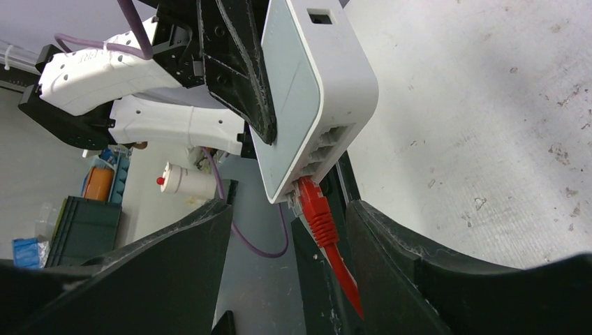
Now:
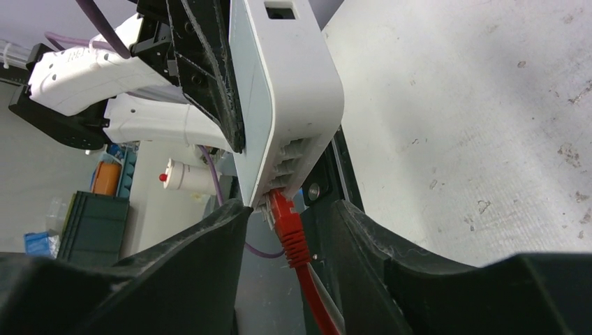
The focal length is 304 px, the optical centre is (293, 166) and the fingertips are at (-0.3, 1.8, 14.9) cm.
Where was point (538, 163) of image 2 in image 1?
[530, 162]
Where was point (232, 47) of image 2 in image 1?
[265, 48]
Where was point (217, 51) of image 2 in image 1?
[251, 52]
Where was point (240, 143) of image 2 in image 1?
[272, 135]
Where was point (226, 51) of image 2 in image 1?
[259, 53]
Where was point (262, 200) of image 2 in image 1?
[289, 188]
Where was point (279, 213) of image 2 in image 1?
[308, 198]
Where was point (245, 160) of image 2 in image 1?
[274, 152]
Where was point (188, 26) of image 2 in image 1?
[218, 29]
